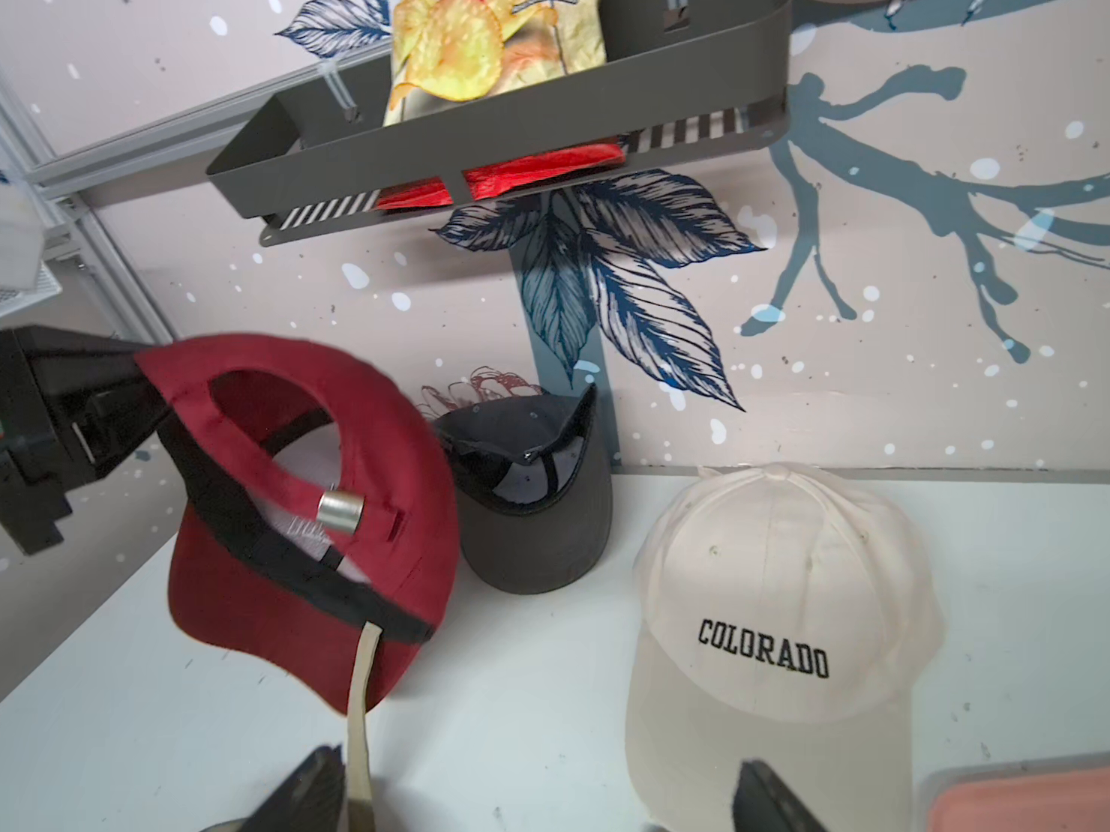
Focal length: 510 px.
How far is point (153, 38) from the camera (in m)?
0.51
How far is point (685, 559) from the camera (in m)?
0.37
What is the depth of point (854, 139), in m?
0.41
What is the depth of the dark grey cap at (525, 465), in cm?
53.6
